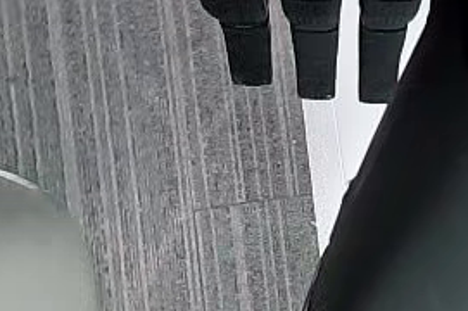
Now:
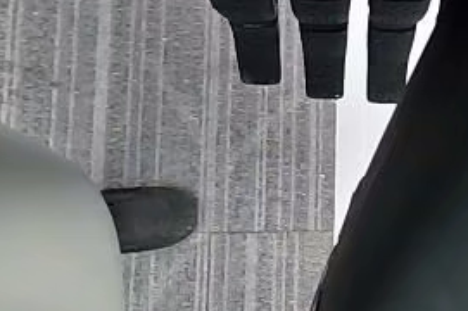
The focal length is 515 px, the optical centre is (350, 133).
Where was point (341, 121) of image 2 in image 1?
hidden
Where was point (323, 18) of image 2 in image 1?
on the gripper
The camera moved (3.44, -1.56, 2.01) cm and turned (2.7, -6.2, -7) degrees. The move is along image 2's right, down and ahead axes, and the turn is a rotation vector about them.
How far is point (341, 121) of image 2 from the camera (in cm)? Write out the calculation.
Match in image 1: hidden, so can't triangulate
Depth ≈ 68.0 cm
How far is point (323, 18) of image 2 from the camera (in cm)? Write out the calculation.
Match in image 1: it moves with the camera, so can't triangulate
Depth ≈ 13.6 cm
